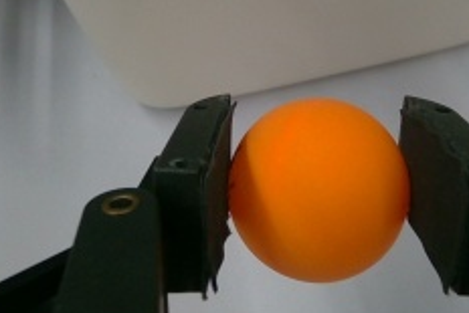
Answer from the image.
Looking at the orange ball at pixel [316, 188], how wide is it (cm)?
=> Approximately 3.6 centimetres.
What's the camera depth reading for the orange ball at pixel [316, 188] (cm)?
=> I'd say 8.2 centimetres.
